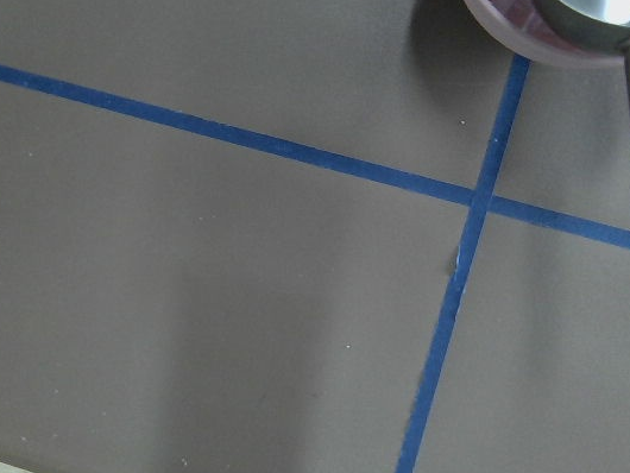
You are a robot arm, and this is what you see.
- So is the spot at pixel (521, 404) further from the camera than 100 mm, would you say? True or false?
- True.
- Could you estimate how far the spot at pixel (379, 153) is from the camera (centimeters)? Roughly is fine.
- 33 cm.
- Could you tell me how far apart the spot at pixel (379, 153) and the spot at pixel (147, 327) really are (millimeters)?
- 178 mm.
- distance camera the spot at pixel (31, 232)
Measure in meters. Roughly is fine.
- 0.34 m.
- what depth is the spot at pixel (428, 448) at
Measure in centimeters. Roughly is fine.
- 33 cm.
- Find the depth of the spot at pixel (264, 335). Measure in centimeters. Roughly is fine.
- 33 cm.
